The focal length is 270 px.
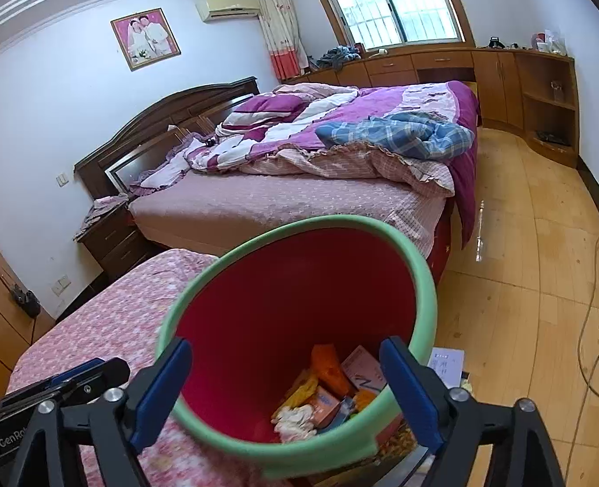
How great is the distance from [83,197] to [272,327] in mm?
2141

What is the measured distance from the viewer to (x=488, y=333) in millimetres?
645

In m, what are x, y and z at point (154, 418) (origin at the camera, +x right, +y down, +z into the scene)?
(-0.047, 0.056, 0.065)

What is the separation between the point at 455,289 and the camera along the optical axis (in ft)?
2.703

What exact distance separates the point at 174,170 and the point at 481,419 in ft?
6.715

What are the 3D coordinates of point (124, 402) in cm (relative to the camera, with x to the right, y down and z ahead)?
(-5.5, 4.9, 6.1)

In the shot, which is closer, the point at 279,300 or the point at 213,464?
the point at 213,464

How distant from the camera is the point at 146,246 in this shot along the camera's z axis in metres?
1.761

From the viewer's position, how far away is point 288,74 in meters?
2.927

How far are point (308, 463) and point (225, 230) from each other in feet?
2.710

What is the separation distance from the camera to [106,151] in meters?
1.671

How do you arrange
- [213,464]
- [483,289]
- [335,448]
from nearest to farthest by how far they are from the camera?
[335,448] < [213,464] < [483,289]

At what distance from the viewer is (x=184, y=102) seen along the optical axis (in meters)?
2.120

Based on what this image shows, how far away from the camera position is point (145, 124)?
6.175ft

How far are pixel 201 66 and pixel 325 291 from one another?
2.857 m

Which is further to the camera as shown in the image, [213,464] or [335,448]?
[213,464]

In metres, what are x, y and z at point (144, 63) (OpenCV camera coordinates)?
(-1.369, -1.704, 1.755)

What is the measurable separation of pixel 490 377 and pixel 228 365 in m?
0.701

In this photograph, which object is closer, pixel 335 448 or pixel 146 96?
pixel 335 448

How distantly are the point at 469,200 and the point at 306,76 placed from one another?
9.531 feet

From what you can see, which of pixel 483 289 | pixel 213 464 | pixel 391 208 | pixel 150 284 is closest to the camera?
pixel 213 464

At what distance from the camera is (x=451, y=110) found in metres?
0.841

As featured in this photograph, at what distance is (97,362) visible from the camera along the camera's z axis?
155mm
